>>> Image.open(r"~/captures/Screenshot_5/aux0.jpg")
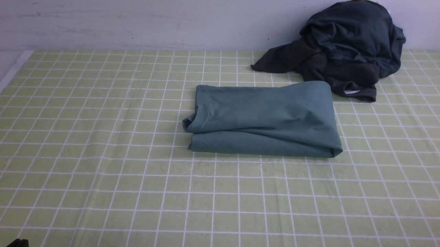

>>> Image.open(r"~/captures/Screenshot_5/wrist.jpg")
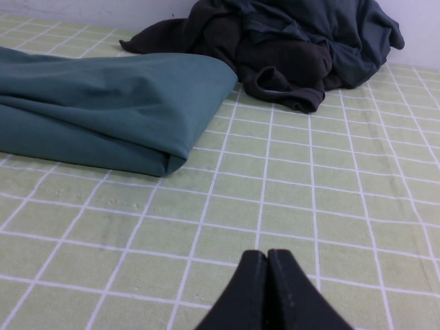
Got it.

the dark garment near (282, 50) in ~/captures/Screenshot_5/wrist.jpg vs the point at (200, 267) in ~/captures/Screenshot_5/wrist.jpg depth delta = 10.1 inches.
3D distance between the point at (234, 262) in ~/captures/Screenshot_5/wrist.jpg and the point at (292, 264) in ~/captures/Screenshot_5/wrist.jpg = 8.2 inches.
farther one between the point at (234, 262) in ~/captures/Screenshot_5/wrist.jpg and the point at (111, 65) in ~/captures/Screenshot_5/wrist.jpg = The point at (111, 65) in ~/captures/Screenshot_5/wrist.jpg.
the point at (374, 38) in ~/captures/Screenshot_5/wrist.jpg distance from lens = 23.5 inches.
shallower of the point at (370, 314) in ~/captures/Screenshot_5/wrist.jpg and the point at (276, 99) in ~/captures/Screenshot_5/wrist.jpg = The point at (370, 314) in ~/captures/Screenshot_5/wrist.jpg.
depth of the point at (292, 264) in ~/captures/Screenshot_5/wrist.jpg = 4.0 inches.
